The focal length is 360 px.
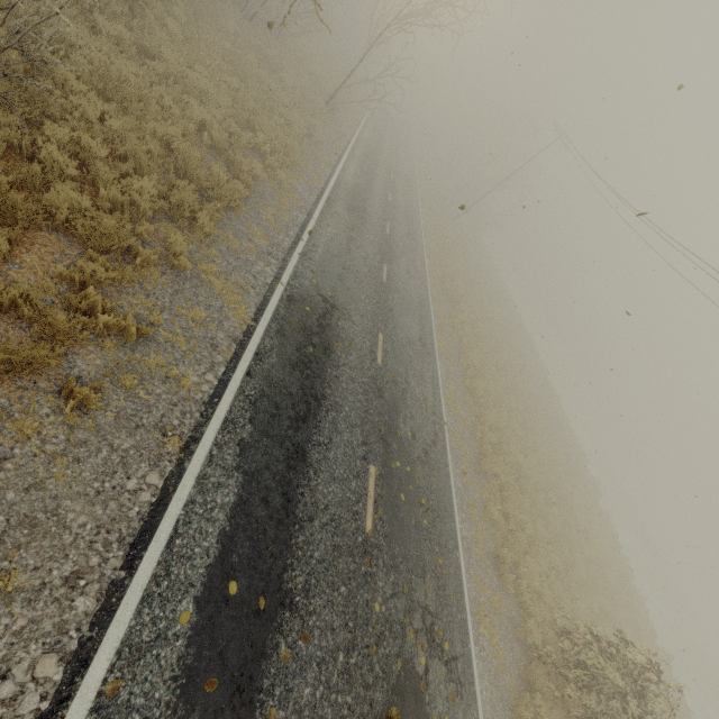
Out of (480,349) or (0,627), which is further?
(480,349)

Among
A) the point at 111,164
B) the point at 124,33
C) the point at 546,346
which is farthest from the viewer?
the point at 546,346

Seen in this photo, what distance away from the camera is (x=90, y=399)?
4750 millimetres

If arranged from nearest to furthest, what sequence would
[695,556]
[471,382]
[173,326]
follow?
[173,326], [471,382], [695,556]

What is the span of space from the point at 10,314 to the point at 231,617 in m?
4.89

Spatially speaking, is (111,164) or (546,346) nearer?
(111,164)

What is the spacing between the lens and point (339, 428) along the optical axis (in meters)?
8.02

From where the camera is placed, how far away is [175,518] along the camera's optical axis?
480cm

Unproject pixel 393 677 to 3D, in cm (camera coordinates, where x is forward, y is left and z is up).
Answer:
(593, -56, -525)

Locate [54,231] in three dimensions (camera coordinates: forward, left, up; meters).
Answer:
(5.74, 4.87, 2.04)

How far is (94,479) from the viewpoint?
4.49 m

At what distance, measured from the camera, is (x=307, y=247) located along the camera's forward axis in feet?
37.1

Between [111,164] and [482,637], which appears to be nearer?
[111,164]

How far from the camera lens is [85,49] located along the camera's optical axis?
26.3ft

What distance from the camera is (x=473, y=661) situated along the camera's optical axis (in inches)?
304

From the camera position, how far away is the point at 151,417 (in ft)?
17.6

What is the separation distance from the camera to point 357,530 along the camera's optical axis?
691 centimetres

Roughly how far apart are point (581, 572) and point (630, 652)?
6.78 m

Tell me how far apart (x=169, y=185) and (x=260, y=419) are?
18.7 ft

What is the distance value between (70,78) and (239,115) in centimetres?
594

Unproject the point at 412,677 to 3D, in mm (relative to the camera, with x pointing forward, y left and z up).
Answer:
(6211, -922, -5503)
